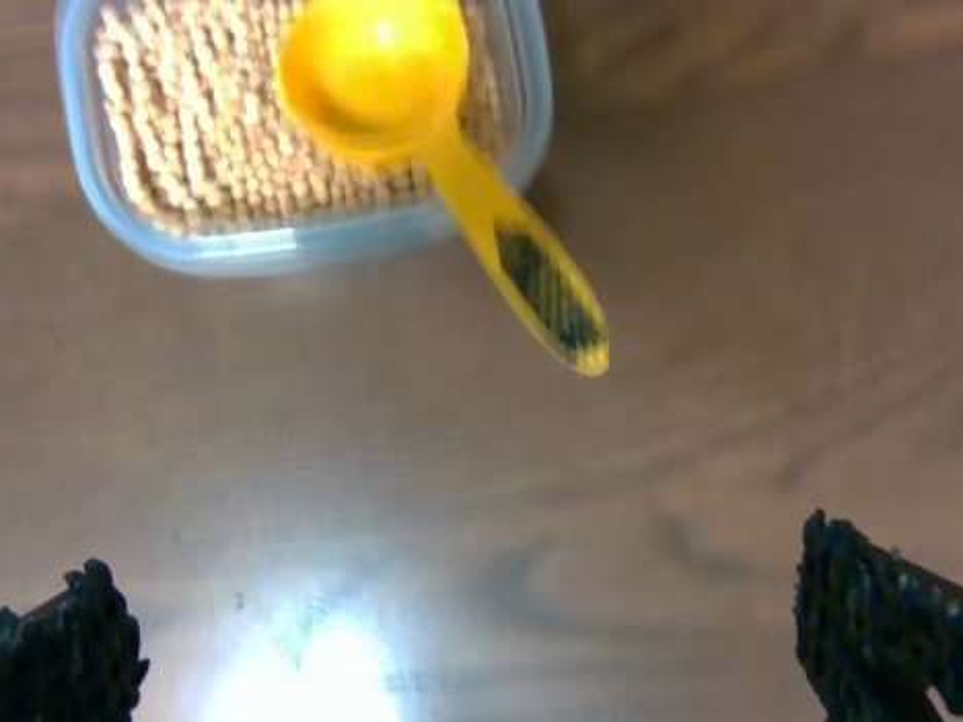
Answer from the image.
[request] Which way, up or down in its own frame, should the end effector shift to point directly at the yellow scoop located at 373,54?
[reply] up
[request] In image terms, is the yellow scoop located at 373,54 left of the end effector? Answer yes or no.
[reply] yes
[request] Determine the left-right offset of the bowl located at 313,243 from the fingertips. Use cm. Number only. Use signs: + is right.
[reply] -4.1
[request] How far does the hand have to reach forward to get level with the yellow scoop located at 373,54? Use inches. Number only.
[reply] 7.5
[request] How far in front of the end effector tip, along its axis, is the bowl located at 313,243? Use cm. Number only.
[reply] 14.2
